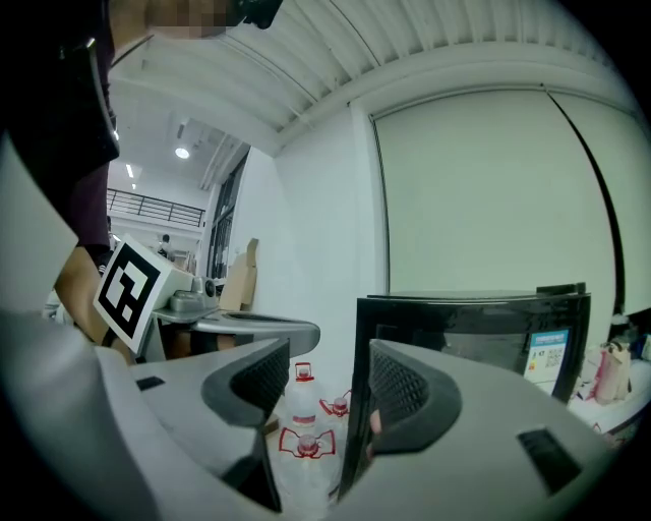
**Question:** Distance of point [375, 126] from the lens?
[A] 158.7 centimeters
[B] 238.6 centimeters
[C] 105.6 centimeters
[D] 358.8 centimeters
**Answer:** C

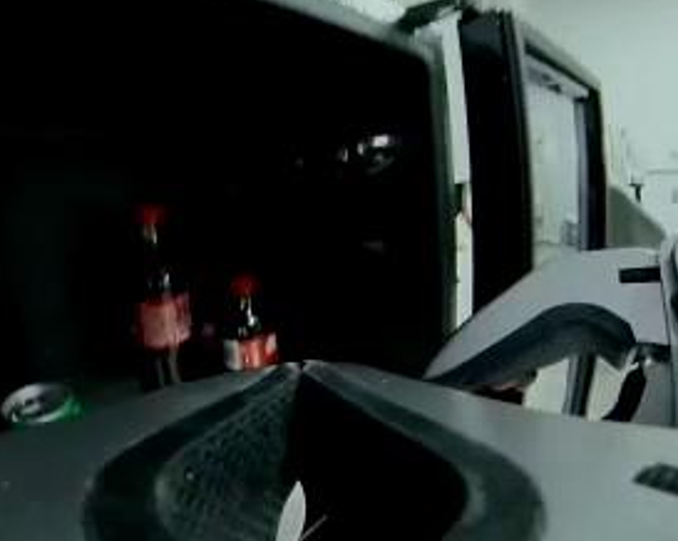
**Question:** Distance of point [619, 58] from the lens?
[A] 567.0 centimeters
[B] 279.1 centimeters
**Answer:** B

